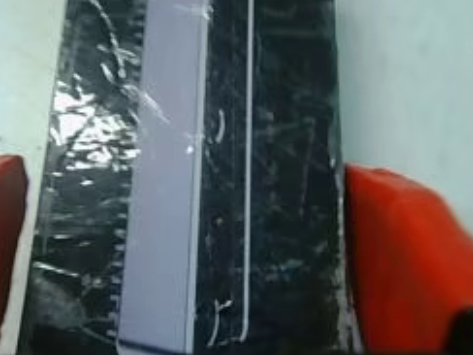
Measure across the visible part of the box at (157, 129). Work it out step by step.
Actual size ≈ 5.6 cm
Edges: (51, 129), (338, 129)
Size in pixels = 338 - 51 = 287 px
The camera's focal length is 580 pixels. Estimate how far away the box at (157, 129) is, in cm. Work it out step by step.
Depth = focal length · actual size / size in pixels = 580 · 5.6 / 287 = 11.3 cm
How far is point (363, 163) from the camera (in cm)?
13.7
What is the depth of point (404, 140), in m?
0.139
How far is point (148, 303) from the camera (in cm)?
10.1
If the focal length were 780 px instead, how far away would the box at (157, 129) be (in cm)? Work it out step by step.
Depth = focal length · actual size / size in pixels = 780 · 5.6 / 287 = 15.2 cm
